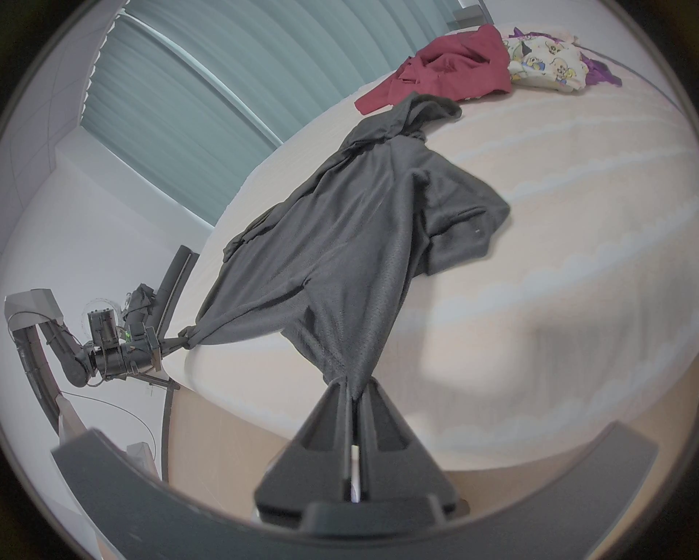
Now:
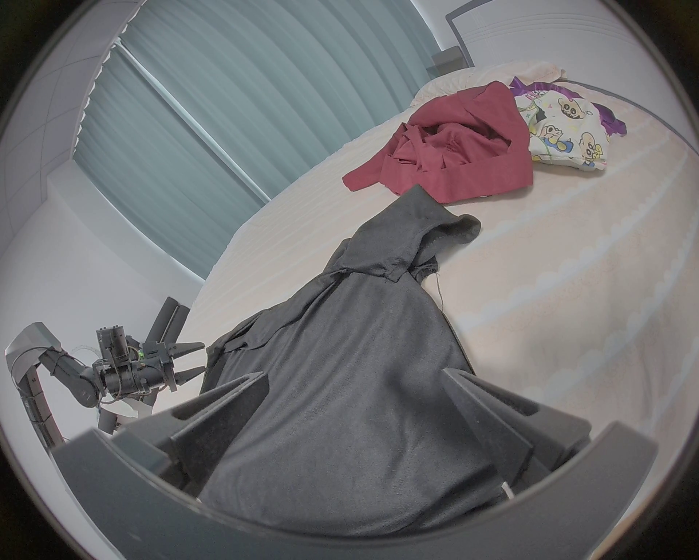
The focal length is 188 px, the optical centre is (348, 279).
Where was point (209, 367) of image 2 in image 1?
[225, 261]
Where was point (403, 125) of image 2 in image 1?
[409, 57]
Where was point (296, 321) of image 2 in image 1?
[310, 192]
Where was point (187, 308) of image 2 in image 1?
[197, 254]
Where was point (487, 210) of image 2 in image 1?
[471, 107]
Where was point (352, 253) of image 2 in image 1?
[359, 130]
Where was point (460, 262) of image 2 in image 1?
[444, 133]
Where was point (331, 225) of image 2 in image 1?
[344, 137]
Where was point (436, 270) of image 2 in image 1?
[425, 138]
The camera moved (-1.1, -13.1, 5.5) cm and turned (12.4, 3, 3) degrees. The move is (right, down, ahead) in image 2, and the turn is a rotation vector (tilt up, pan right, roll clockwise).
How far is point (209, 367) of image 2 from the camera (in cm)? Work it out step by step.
In image 1: (225, 261)
Lens distortion: too large to triangulate
Depth ≈ 32.9 cm
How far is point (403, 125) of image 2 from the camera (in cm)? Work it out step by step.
In image 1: (409, 57)
Lens distortion: too large to triangulate
Depth ≈ 31.3 cm
